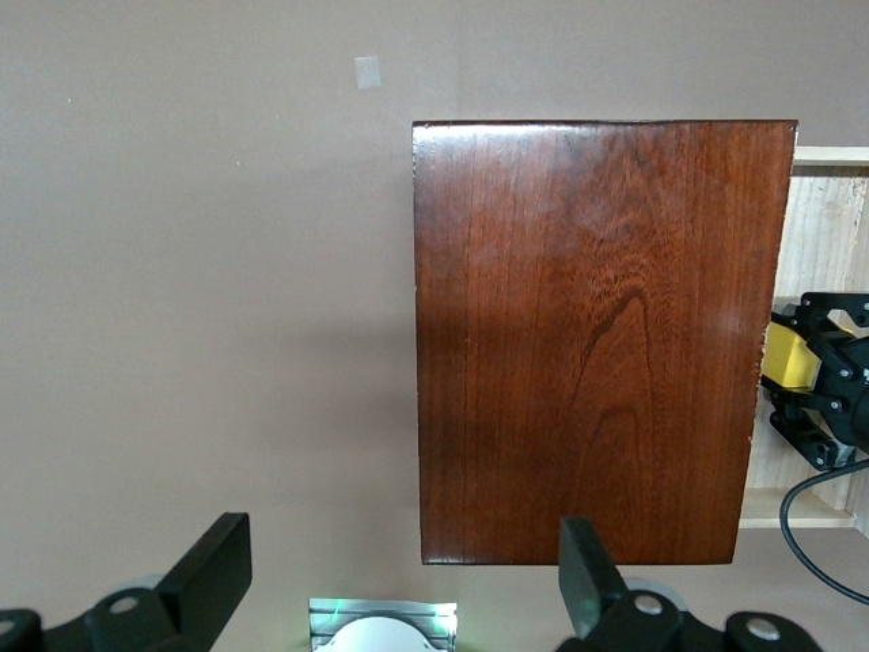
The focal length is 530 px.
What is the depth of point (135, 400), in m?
0.626
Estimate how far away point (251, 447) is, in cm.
63.8
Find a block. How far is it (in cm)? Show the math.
Location: (790, 357)
Endpoints: (779, 384), (798, 334)
Span in the image = sqrt((798 - 779)**2 + (384 - 334)**2) = 53 px
True span ~ 4.4 cm
Depth = focal length * true span / span in the image = 530 * 4.4 / 53 = 44.0 cm
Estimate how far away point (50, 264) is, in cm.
58.8
